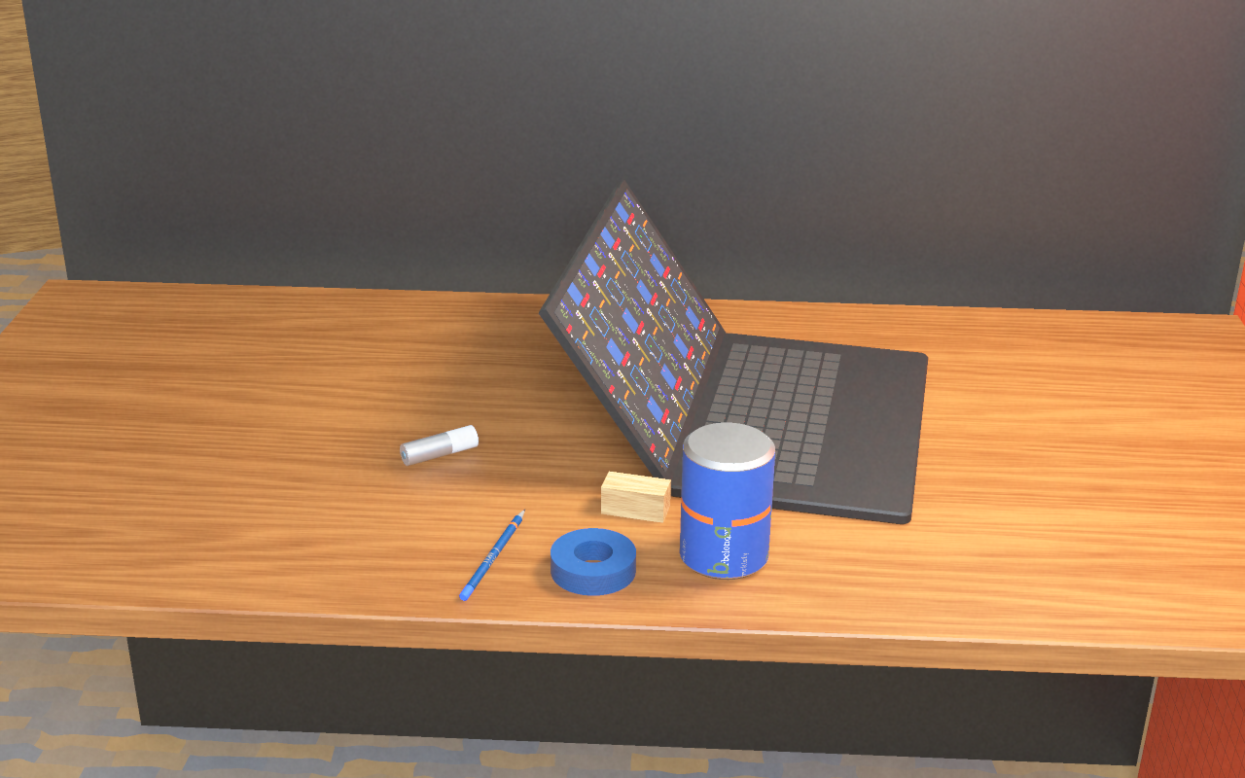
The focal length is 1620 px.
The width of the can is 7 cm.
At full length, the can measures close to 13 cm.
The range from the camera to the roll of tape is 129 cm.
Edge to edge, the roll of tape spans 7 cm.
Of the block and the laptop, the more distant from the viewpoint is the laptop.
